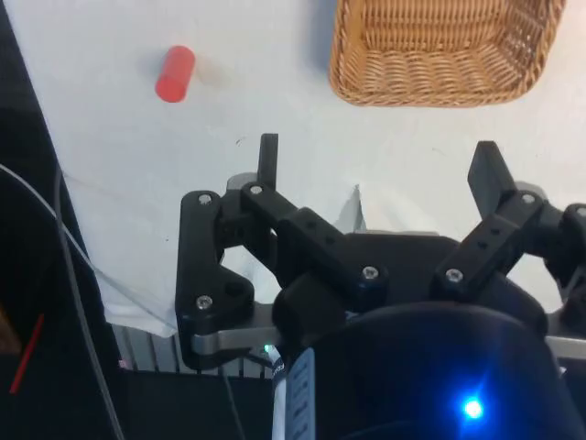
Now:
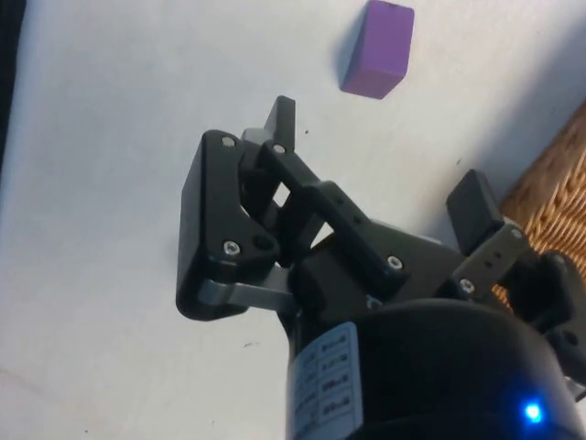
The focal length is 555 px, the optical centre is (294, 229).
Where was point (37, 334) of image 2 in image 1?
[95, 165]
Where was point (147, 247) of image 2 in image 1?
[126, 74]
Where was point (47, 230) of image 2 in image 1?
[60, 79]
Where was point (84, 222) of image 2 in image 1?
[78, 65]
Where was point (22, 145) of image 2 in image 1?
[16, 18]
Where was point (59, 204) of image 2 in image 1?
[57, 56]
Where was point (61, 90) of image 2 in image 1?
out of view
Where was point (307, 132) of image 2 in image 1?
out of view
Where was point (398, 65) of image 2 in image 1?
out of view
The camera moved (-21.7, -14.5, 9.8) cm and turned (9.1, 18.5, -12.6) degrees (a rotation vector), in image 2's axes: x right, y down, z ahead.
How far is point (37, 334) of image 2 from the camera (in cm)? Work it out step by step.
In image 1: (95, 165)
Lens distortion: small
Without the rotation = (95, 165) rotated by (-9.1, -18.5, 12.6) degrees = (-123, 178)
Parallax in x = -123 - 37 = -160 px
Pixels from centre = -123 - 294 = -417 px
Depth = (focal length · move right - pixels from centre · move ahead) / parallax = (555 · (-21.7) - (-417) · 9.8) / (-160) = (-12043.5 - (-4086.6)) / (-160) = -7956.9 / (-160) = 49.7 cm
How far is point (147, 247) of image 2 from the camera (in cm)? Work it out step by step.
In image 1: (126, 74)
Lens distortion: small
Without the rotation = (126, 74) rotated by (-9.1, -18.5, 12.6) degrees = (-50, 92)
Parallax in x = -50 - 147 = -197 px
Pixels from centre = -50 - 294 = -344 px
Depth = (focal length · move right - pixels from centre · move ahead) / parallax = (555 · (-21.7) - (-344) · 9.8) / (-197) = (-12043.5 - (-3371.2)) / (-197) = -8672.3 / (-197) = 44.0 cm
